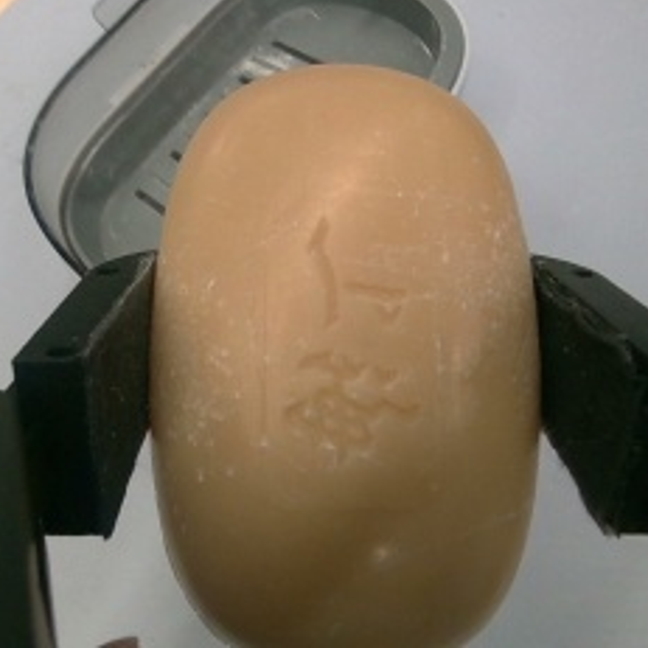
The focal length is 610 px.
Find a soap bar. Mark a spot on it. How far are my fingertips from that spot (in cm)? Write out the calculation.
Where the fingertips would meet: pixel (327, 285), depth ≈ 10.8 cm
Soap bar: pixel (346, 352), depth ≈ 7.7 cm
Forward = object depth − fingertip depth = 7.7 − 10.8 = -3.1 cm
Right of the fingertips ≈ 0.1 cm
Down from the fingertips ≈ 1.0 cm
Straight-line distance = √(forward² + right² + down²) = √((-3.1)² + 0.1² + 1.0²) = 3.3 cm
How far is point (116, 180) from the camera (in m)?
0.179
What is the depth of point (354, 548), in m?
0.076
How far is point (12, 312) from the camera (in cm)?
21.1
